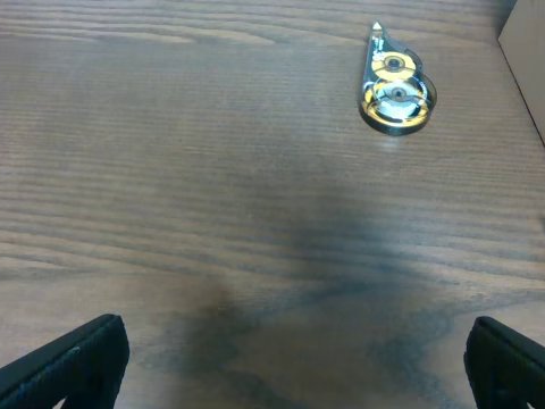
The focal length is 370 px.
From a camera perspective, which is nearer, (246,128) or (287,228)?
(287,228)

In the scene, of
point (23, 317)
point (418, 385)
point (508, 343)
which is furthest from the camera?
point (23, 317)

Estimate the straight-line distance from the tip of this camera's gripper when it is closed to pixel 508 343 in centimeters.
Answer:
5.0

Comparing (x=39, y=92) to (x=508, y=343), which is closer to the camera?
(x=508, y=343)

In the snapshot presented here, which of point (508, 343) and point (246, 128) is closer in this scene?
point (508, 343)

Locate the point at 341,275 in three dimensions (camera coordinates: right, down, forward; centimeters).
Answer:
(3.5, 3.6, 18.5)

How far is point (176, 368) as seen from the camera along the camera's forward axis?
0.170m

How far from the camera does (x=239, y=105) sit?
0.246m

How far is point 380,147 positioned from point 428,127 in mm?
35

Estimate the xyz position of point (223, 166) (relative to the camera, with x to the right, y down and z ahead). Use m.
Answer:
(-0.029, -0.023, 0.223)

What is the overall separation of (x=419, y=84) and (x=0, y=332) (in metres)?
0.266

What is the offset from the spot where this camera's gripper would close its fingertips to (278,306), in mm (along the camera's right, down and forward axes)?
(-1, 16, 85)

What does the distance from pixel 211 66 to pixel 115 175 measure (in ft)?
0.343

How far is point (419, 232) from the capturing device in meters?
0.193

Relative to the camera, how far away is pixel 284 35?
278 mm

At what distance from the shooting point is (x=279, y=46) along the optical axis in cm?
27.4

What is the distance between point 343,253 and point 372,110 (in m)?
0.095

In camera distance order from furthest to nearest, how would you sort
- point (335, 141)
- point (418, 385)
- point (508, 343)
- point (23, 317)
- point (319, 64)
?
1. point (319, 64)
2. point (335, 141)
3. point (23, 317)
4. point (418, 385)
5. point (508, 343)

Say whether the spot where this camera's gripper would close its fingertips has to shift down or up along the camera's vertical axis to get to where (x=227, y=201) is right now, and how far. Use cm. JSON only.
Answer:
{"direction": "up", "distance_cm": 3.5}

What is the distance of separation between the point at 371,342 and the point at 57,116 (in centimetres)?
24.0

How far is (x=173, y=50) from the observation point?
27.8 cm

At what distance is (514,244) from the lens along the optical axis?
18.5cm

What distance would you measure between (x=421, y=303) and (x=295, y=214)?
0.079 metres

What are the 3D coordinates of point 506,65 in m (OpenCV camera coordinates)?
(0.166, -0.098, 0.249)

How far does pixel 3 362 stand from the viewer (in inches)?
6.98

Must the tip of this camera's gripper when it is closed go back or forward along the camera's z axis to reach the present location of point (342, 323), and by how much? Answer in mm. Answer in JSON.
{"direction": "forward", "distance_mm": 79}

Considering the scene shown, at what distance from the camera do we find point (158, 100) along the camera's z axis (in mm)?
254
